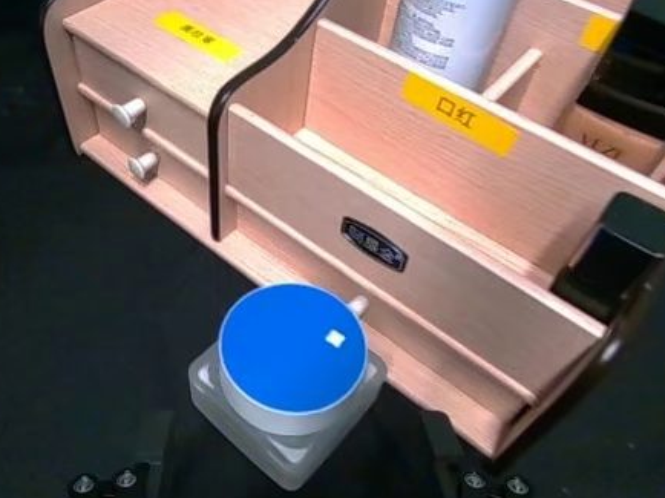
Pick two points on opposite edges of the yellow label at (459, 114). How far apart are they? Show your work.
Physical span ≈ 5.0 cm
Endpoints: (403, 82), (512, 145)
Apparent span = √((512 − 403)² + (145 − 82)²) = 126 px
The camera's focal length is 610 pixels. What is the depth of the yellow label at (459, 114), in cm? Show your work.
Distance = focal length × physical span ÷ apparent span = 610 × 5.0 ÷ 126 = 24.2 cm
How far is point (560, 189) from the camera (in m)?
0.228
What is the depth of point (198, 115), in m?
0.264
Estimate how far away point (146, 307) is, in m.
0.287
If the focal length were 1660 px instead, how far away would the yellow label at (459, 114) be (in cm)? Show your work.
Distance = focal length × physical span ÷ apparent span = 1660 × 5.0 ÷ 126 = 65.9 cm
